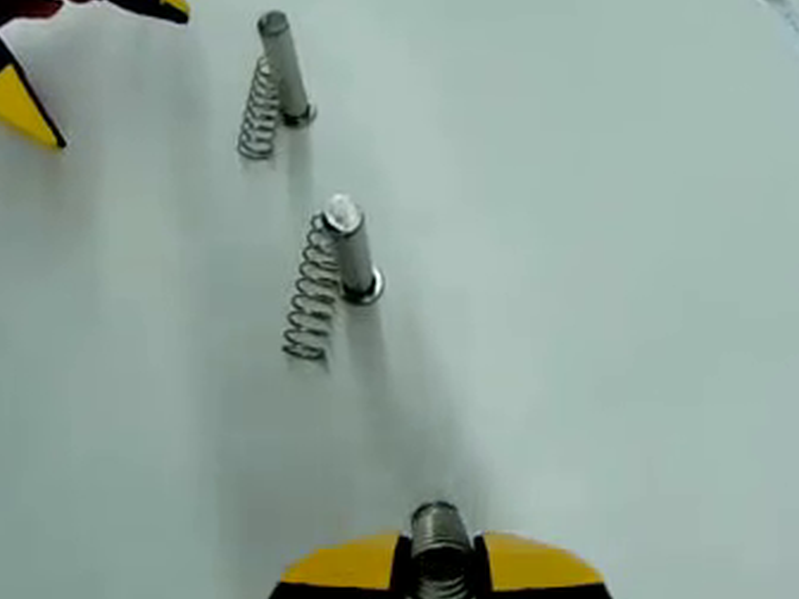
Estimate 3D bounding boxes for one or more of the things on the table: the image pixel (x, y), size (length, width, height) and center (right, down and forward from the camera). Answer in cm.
metal pin: [274, 32], [1.2, 1.2, 5.8], [-4.5, -8.7, 18.2] cm
metal pin: [360, 279], [1.3, 1.3, 5.7], [-1.3, -1.2, 15.8] cm

